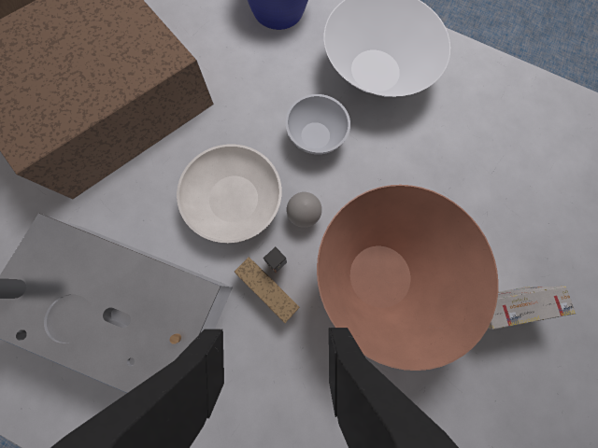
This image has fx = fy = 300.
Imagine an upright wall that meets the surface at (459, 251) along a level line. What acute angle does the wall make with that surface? 29 degrees
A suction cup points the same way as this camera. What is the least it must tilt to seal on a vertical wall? 77 degrees
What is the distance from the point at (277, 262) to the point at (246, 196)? 4.3 in
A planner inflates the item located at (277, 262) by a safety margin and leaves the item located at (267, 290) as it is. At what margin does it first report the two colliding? 0.3 in
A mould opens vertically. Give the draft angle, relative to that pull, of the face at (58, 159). 0 degrees
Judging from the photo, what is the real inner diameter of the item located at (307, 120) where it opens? 3.0 in
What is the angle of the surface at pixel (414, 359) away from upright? 25 degrees
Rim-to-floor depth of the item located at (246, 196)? 1.1 in
